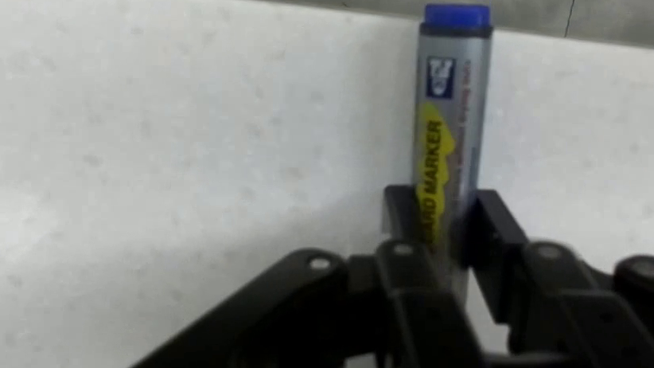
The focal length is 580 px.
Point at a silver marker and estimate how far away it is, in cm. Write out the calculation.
Pixel: (455, 114)
Opposite edges: (414, 148), (479, 154)
Size in pixels = √((479 - 414)² + (154 - 148)²) = 65 px
True size ≈ 1.7 cm
Depth = focal length · true size / size in pixels = 580 · 1.7 / 65 = 15.2 cm
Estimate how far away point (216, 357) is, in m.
0.092
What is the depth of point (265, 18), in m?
0.158
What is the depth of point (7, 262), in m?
0.176
